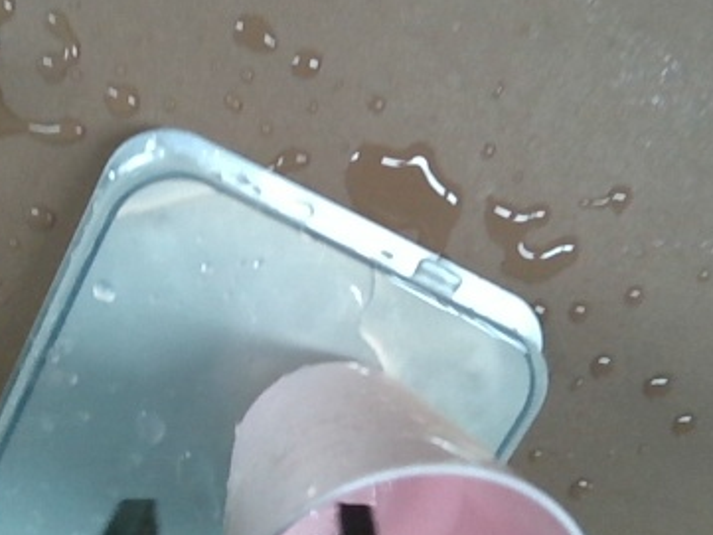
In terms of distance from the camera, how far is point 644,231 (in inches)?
10.56

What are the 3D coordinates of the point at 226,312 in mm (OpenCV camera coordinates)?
(-36, 12, 208)

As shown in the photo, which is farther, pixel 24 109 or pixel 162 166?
pixel 24 109

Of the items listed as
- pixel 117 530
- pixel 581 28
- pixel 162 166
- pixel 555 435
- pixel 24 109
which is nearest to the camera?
pixel 117 530

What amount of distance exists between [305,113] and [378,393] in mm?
95

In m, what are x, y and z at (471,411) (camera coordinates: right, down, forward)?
(0.033, 0.042, 0.226)

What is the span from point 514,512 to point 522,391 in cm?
6.7

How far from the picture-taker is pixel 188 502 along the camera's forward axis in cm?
21.9

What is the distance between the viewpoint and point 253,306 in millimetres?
209

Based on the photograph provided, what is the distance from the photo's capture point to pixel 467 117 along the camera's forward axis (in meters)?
0.25

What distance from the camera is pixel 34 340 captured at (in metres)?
0.20

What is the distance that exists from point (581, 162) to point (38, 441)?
0.622 ft

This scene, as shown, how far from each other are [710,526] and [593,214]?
13.7 centimetres

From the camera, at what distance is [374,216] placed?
250 mm

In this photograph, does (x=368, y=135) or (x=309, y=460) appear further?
(x=368, y=135)

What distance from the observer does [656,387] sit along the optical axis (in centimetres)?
28.4

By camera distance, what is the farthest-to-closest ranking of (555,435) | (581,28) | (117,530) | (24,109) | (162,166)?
1. (555,435)
2. (581,28)
3. (24,109)
4. (162,166)
5. (117,530)

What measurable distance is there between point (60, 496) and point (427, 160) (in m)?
0.15

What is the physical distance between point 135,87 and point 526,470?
0.622ft

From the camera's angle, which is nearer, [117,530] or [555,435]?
[117,530]

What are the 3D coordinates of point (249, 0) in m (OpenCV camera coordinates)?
(-0.032, -0.079, 0.227)

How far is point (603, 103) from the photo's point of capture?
0.26 m

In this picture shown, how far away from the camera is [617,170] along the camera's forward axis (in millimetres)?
261
